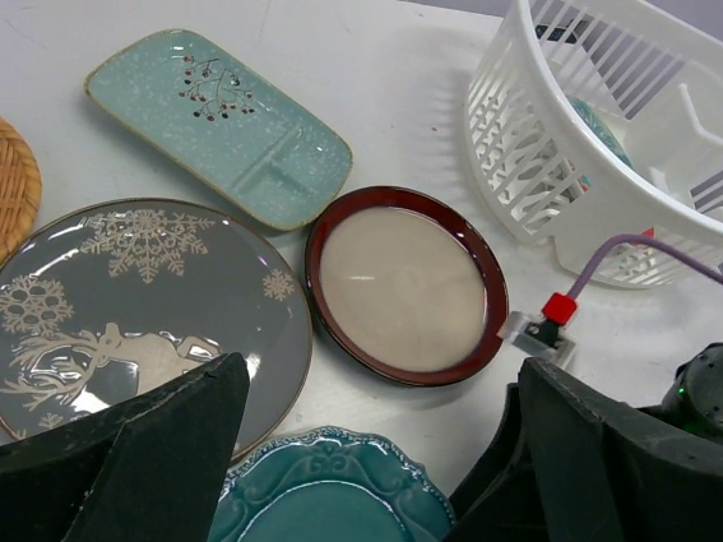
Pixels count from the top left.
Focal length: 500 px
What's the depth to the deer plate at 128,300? 36.9 centimetres, roughly.
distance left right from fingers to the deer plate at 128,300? Looks like 19.7 centimetres left.
